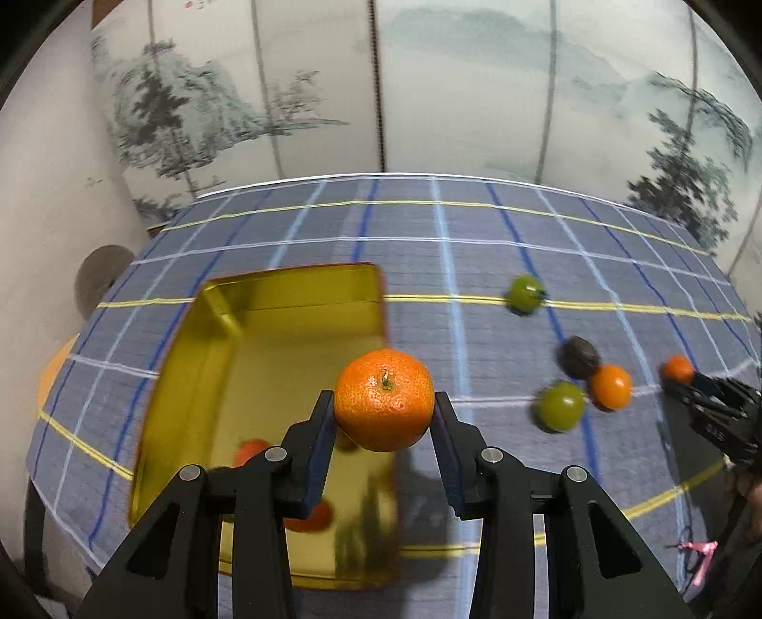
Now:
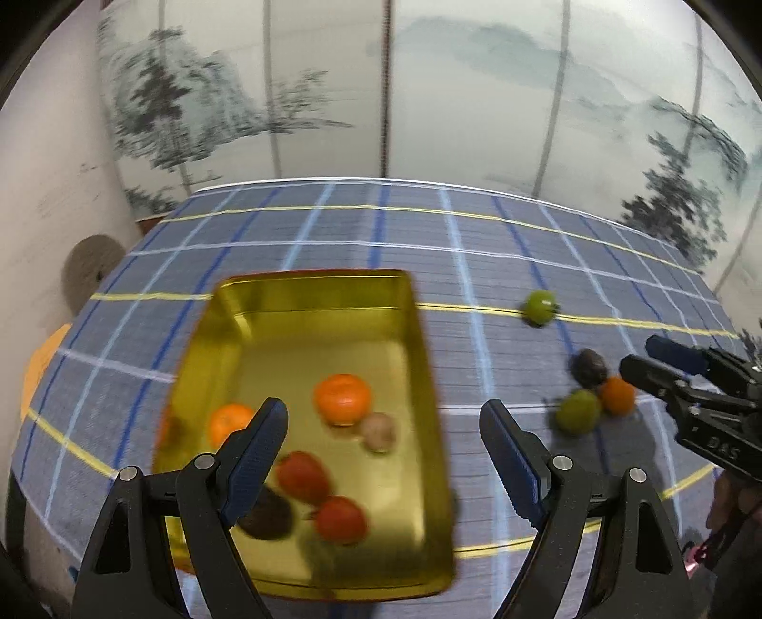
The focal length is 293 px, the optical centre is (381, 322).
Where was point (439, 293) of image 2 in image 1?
[420, 284]
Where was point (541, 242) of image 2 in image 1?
[534, 226]
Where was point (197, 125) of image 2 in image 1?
[198, 133]
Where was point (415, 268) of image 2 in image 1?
[397, 260]
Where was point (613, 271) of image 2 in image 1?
[613, 253]
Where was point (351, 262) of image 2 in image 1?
[334, 258]
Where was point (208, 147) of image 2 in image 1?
[210, 153]
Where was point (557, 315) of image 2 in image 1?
[547, 302]
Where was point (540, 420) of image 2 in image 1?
[520, 413]
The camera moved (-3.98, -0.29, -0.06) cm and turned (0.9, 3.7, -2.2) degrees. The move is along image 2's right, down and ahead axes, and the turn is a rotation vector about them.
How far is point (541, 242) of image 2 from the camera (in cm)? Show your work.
Match in image 1: (534, 226)
Lens distortion: too large to triangulate
Depth by eye ≈ 39.4 cm
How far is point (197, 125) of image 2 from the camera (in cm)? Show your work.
Match in image 1: (198, 133)
Lens distortion: too large to triangulate
Depth by eye ≈ 83.5 cm
